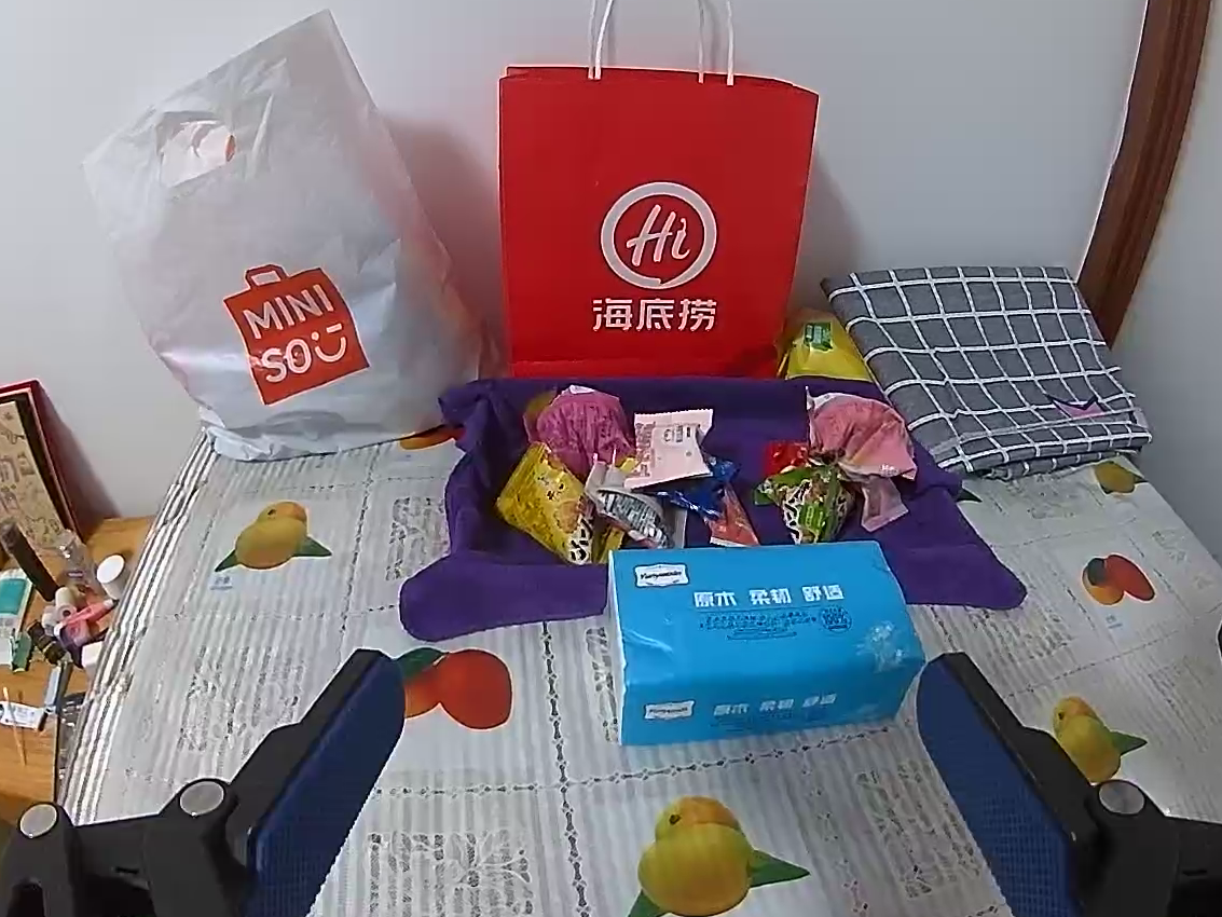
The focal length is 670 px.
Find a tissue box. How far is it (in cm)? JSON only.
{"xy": [782, 638], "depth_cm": 30.5}
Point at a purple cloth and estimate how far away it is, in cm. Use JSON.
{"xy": [495, 574], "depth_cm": 35.2}
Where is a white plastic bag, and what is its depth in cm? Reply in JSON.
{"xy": [285, 272], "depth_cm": 36.9}
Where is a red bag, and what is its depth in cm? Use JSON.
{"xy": [650, 194], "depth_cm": 43.4}
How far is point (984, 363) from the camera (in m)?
0.58
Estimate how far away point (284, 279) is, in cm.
37.5
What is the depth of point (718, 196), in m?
0.44
